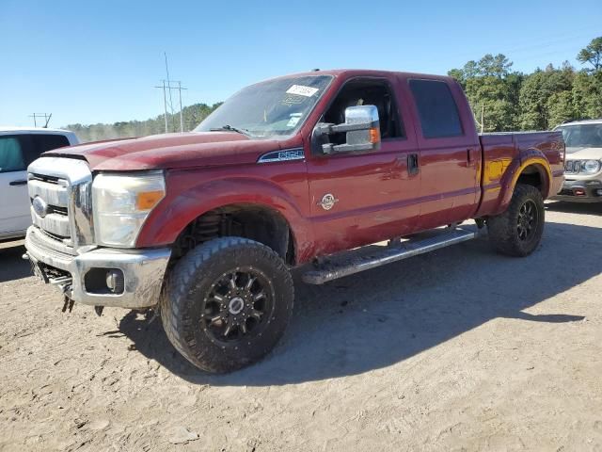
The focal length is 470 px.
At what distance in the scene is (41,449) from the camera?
239 cm

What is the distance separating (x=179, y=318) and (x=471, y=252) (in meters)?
4.28

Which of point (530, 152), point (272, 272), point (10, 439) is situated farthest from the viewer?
point (530, 152)

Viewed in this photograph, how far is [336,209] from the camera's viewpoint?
12.0ft

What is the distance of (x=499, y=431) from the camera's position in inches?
95.4

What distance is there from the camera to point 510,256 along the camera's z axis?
5.70 m

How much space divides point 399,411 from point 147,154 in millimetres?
2087

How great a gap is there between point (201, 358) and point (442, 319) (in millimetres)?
2015

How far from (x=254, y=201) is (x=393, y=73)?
2.06 metres

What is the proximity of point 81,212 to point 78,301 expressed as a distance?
1.79 feet

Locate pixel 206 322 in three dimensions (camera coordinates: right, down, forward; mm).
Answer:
(-601, 613, 2996)

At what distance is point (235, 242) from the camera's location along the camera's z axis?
3.05 metres

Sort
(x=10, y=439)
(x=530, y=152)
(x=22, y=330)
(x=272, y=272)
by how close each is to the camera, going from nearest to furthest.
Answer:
(x=10, y=439)
(x=272, y=272)
(x=22, y=330)
(x=530, y=152)

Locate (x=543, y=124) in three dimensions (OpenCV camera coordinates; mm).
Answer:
(27419, -11447, 53312)

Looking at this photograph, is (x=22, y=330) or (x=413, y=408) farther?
(x=22, y=330)

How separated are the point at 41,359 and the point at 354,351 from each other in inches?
87.9

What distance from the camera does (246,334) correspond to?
316 centimetres

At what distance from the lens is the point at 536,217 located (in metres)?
5.79

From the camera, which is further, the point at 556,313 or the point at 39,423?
the point at 556,313

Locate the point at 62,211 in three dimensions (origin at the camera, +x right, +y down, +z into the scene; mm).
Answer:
(-1587, -97, 3135)

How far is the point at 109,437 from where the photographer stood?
2471 mm

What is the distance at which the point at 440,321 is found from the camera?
3840 millimetres

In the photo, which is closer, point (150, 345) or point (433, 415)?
point (433, 415)
